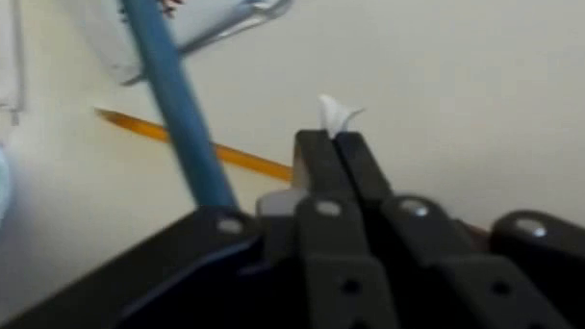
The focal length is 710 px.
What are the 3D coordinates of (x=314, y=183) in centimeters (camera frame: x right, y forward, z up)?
(0.4, 14.2, -0.4)

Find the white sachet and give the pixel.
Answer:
(338, 113)

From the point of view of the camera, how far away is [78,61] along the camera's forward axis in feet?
0.86

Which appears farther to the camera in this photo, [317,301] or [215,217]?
[215,217]

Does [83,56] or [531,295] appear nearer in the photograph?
[531,295]

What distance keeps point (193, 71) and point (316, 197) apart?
146 millimetres

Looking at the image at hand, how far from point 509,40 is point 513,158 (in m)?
0.05

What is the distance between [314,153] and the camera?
156 millimetres

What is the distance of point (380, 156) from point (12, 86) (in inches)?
5.82

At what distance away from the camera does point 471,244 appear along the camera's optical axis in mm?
124

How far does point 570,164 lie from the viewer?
0.29 metres

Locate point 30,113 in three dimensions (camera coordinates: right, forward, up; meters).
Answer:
(-0.104, 0.270, 0.020)

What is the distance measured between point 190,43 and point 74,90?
52mm

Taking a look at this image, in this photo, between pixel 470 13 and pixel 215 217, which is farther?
pixel 470 13

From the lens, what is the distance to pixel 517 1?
0.859 ft

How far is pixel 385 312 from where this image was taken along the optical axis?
0.10 m

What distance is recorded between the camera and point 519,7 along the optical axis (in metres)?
0.26

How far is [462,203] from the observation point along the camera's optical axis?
0.30 metres
